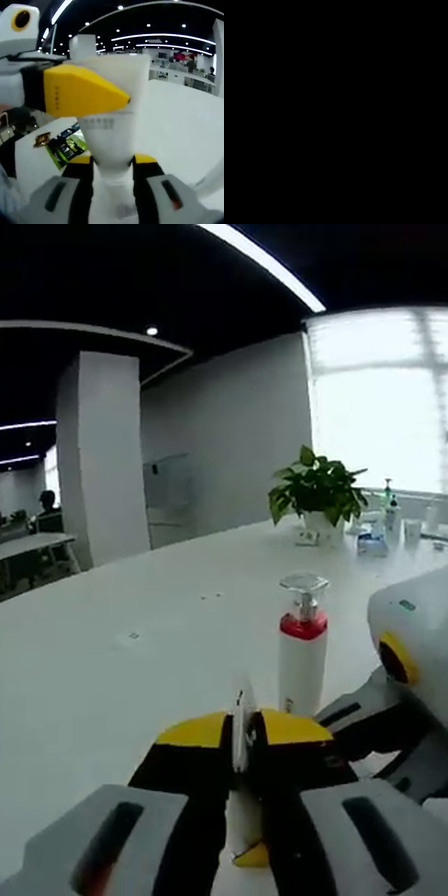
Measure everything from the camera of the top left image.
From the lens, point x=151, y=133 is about 25.5 centimetres away.
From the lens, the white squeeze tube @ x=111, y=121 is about 6.3 centimetres away.
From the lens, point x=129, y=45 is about 482.2 centimetres away.
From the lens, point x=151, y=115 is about 34.0 centimetres away.
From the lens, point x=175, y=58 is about 317.2 centimetres away.
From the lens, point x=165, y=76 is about 422.6 centimetres away.
